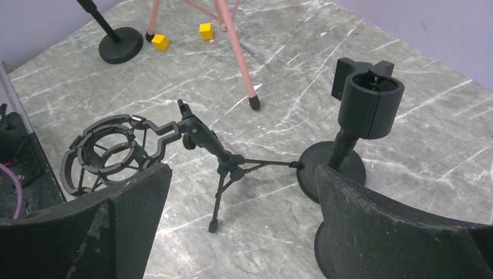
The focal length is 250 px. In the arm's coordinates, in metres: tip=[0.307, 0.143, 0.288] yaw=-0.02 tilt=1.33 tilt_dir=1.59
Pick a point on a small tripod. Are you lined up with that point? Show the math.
Small tripod: at (199, 136)
Spot straight below the gripper: (272, 227)
Gap right in the image ≈ -0.066 m
Gap up in the image ≈ 0.075 m
Image right, in the arm's axes = (cos(yaw), sin(yaw)) = (cos(-0.02), sin(-0.02)) = (1.000, -0.020)
Image up, in the arm's axes = (-sin(yaw), cos(yaw)) = (0.020, 1.000)
Move = gap right × image right + gap up × image up = -0.066 × (1.000, -0.020) + 0.075 × (0.020, 1.000) = (-0.065, 0.076) m
Target = tip + move = (0.307, 0.143) + (-0.065, 0.076) = (0.242, 0.219) m
Length of the move = √((-0.065)² + 0.076²) = 0.100 m
Lined up (within 0.02 m)? 0.100 ≥ 0.02, so no
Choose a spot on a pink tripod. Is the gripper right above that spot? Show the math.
Pink tripod: at (225, 17)
Spot straight below the gripper: (272, 227)
Gap right in the image ≈ -0.057 m
Gap up in the image ≈ 0.306 m
Image right, in the arm's axes = (cos(yaw), sin(yaw)) = (cos(-0.02), sin(-0.02)) = (1.000, -0.020)
Image up, in the arm's axes = (-sin(yaw), cos(yaw)) = (0.020, 1.000)
Move = gap right × image right + gap up × image up = -0.057 × (1.000, -0.020) + 0.306 × (0.020, 1.000) = (-0.051, 0.307) m
Target = tip + move = (0.307, 0.143) + (-0.051, 0.307) = (0.256, 0.450) m
Length of the move = √((-0.051)² + 0.307²) = 0.311 m
Lined up (within 0.02 m)? 0.311 ≥ 0.02, so no
